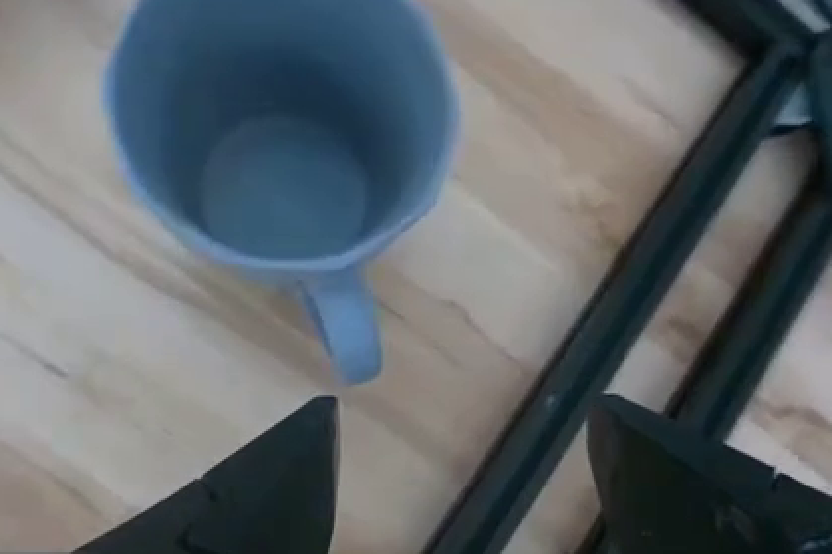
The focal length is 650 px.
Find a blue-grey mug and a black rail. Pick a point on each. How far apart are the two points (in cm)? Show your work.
Blue-grey mug: pixel (280, 116), depth: about 25.2 cm
Black rail: pixel (614, 314), depth: about 26.0 cm
Offset across the image: about 15.5 cm
Depth offset = 26.0 - 25.2 = 0.8 cm
Total distance = sqrt(offset across the image^2 + depth offset^2) = sqrt(15.5^2 + 0.8^2) = 15.5 cm
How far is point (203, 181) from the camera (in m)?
0.247
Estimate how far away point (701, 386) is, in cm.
26.9
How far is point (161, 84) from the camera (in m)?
0.185
